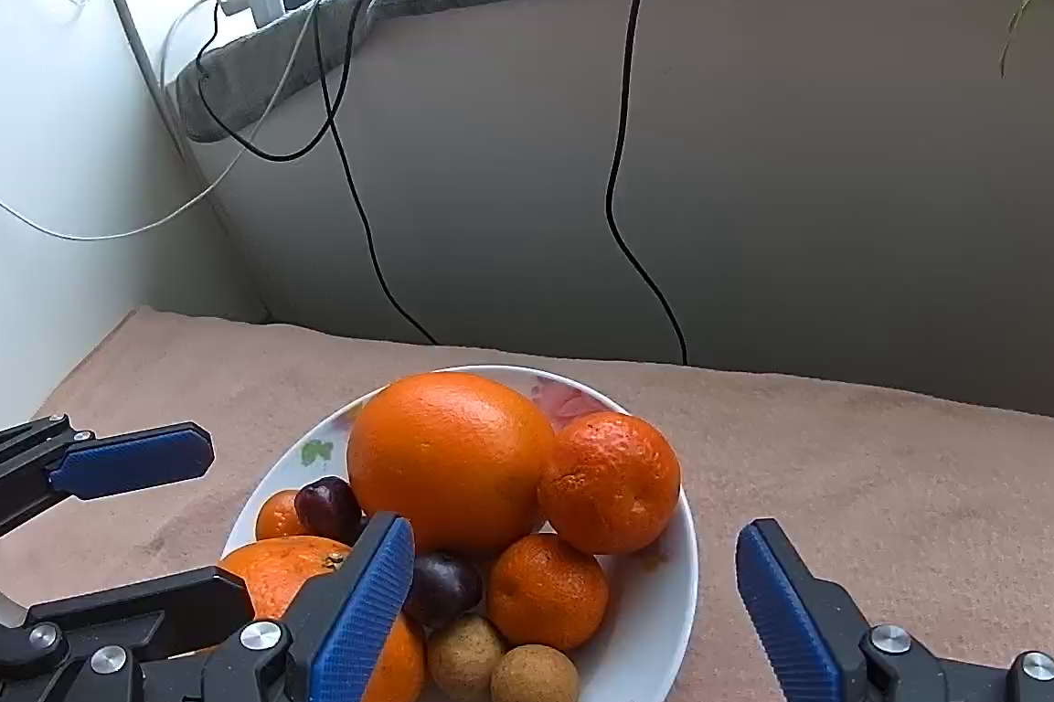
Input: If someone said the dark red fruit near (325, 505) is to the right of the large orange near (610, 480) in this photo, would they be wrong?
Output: Yes.
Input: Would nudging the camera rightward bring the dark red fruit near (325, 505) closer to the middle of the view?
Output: No.
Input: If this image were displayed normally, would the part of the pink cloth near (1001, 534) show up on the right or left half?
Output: Right.
